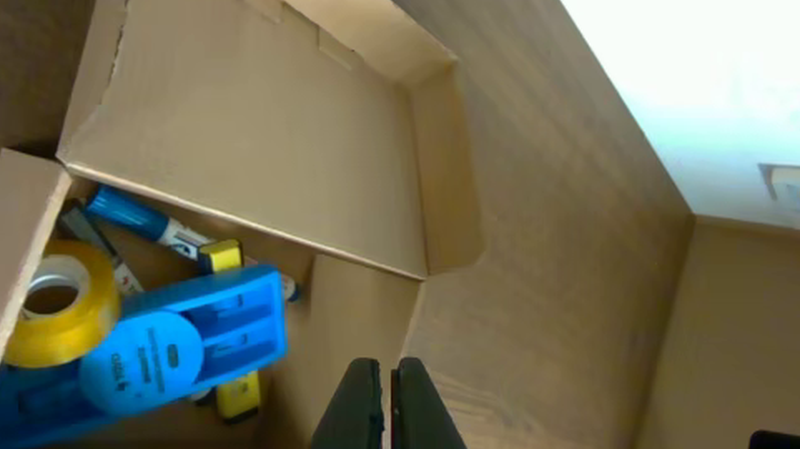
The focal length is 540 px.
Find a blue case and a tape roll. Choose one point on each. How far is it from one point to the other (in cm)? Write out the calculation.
Blue case: at (197, 335), depth ≈ 26.1 cm
Tape roll: at (70, 310), depth ≈ 22.0 cm
Offset across the image ≈ 4.3 cm
Depth offset = 26.1 - 22.0 = 4.1 cm
Total distance = √(offset across the image² + depth offset²) = √(4.3² + 4.1²) = 5.9 cm
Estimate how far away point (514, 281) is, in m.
0.55
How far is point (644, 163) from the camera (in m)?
0.76
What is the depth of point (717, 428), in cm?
81.5
